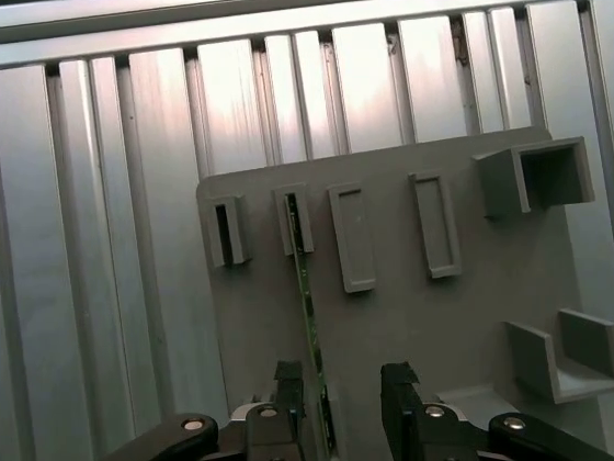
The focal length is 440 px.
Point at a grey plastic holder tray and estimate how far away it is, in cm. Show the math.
Location: (420, 279)
Endpoints: (221, 338), (575, 285)
Apparent size = sqrt((575 - 221)**2 + (338 - 285)**2) = 358 px
Physical size ~ 20.4 cm
Depth = focal length * physical size / apparent size = 440 * 20.4 / 358 = 25.1 cm
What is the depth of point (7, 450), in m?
0.24
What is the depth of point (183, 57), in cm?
25.4
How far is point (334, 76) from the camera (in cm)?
25.7
